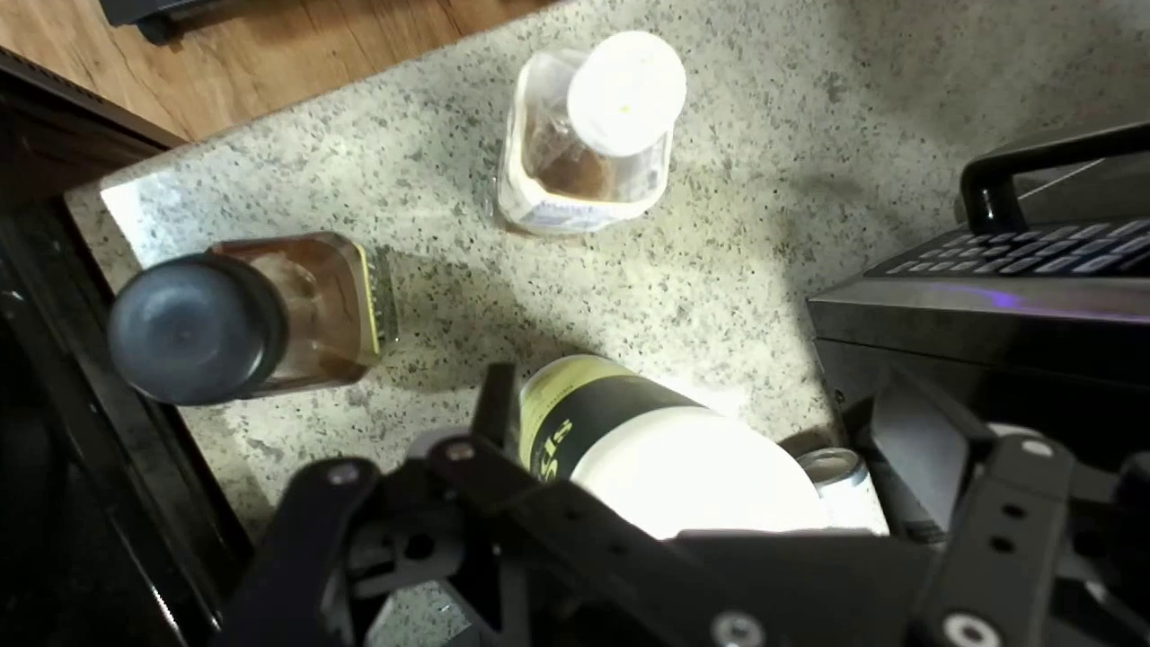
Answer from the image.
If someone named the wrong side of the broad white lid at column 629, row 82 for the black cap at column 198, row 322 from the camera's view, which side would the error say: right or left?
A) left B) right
B
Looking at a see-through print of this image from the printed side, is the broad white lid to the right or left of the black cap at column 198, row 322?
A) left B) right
B
